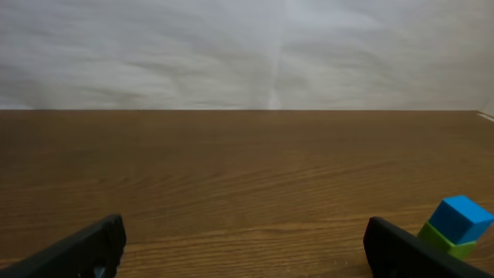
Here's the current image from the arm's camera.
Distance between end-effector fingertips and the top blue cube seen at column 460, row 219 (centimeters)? Around 22 centimeters, I'd say.
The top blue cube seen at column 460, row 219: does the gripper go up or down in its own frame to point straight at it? In the gripper frame, the vertical direction toward the top blue cube seen at column 460, row 219 is down.
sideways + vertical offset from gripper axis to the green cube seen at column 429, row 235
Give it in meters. Aligning the claw with the green cube seen at column 429, row 235 in the gripper frame takes 0.17 meters right and 0.11 meters down.
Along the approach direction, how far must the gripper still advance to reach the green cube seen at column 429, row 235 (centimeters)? 11 centimeters.
